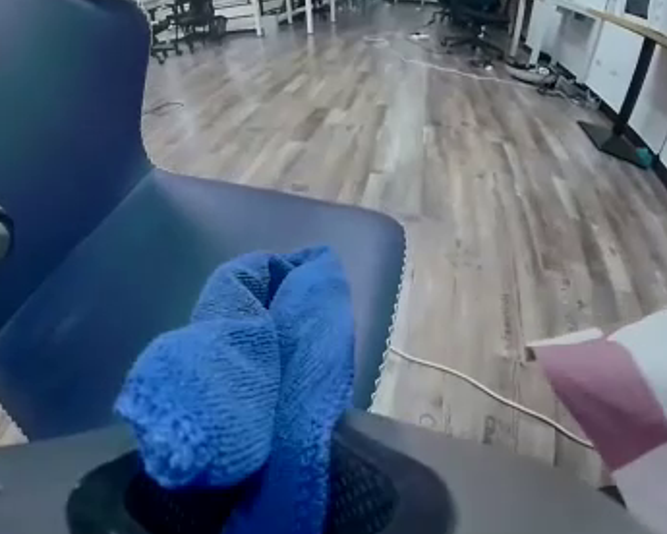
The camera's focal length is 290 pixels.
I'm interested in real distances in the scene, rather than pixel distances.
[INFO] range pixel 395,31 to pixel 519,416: 13.2 ft
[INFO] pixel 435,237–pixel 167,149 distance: 4.3 ft
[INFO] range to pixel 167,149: 4.1 ft
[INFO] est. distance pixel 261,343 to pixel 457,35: 13.5 ft
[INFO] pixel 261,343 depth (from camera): 0.3 ft
